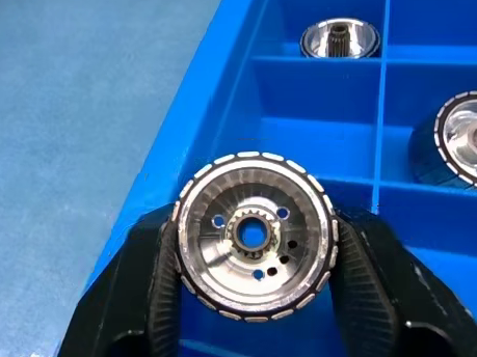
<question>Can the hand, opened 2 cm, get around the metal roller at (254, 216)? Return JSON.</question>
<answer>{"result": false}</answer>
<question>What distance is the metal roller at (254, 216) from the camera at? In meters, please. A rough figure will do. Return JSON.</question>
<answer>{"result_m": 0.10}</answer>
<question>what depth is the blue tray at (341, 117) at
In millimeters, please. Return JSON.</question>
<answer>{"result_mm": 173}</answer>
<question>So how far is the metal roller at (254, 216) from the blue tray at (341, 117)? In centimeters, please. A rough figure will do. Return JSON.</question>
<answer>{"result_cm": 9}</answer>
